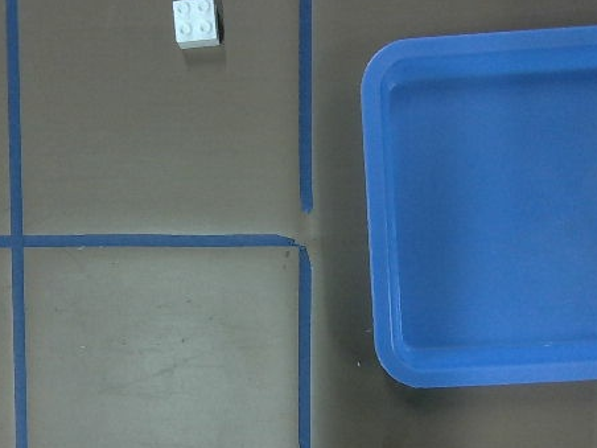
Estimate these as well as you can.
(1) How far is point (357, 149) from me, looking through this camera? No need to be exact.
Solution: About 497 mm.
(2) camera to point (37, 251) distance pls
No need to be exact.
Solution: Estimated at 501 mm.
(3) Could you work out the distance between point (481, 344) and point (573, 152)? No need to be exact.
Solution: My estimate is 168 mm.
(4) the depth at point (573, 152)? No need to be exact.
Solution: 493 mm from the camera.
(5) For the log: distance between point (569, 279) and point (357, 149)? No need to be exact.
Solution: They're about 199 mm apart.
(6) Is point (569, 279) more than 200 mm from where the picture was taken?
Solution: yes
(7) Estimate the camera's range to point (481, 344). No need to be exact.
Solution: Depth: 496 mm.
